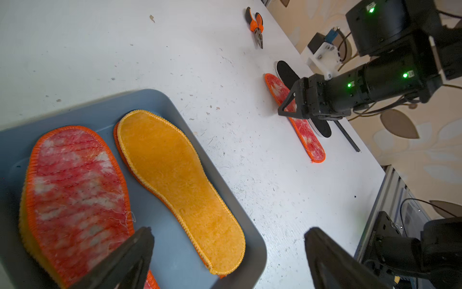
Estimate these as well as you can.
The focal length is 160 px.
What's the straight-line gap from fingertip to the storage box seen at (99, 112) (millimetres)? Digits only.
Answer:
208
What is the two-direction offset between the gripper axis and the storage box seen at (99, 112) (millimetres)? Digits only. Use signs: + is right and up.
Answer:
-160, 31
